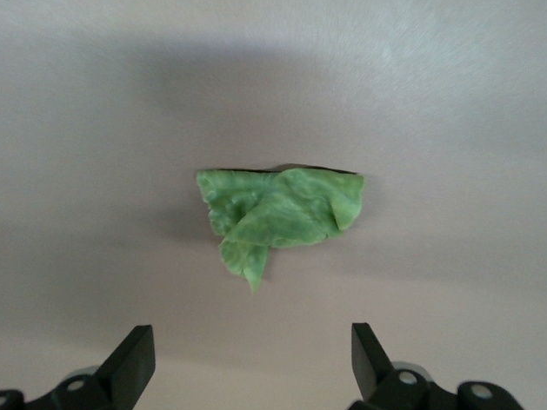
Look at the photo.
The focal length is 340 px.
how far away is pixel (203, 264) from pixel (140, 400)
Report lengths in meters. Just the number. 0.175
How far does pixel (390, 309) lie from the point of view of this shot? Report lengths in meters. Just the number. 0.263
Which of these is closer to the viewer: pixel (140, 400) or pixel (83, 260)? pixel (83, 260)
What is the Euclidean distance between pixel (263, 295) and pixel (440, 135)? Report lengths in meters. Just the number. 0.171
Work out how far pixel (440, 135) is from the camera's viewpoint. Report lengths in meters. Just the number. 0.210
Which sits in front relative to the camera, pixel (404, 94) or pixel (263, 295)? pixel (404, 94)
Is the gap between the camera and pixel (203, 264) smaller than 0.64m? Yes.
